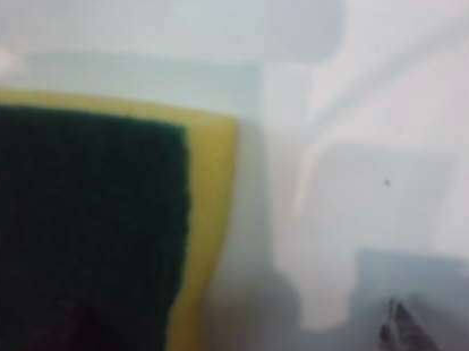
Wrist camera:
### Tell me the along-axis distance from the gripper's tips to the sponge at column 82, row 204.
Roughly 0.3 inches ahead of the tips.

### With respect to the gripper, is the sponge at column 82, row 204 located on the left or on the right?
I'd say left.

